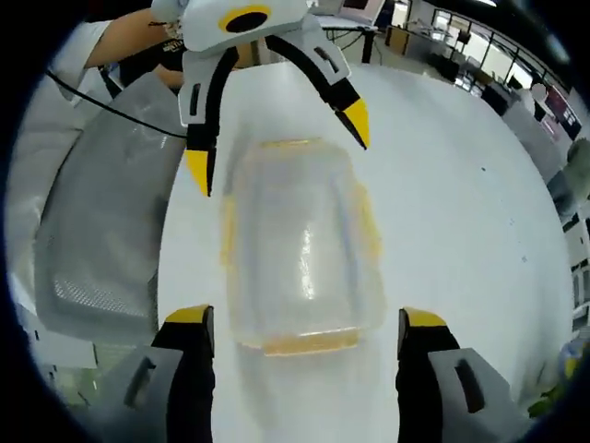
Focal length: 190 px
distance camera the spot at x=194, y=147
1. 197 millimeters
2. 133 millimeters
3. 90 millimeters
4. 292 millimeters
2

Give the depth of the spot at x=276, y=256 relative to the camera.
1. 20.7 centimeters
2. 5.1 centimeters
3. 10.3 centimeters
1

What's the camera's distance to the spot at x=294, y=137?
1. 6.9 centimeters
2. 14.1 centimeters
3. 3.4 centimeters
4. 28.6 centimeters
4

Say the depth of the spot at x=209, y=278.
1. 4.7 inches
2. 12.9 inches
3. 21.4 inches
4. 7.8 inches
4

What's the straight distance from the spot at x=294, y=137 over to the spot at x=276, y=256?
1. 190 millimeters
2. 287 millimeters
1

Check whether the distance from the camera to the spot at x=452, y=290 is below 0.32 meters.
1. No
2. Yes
2

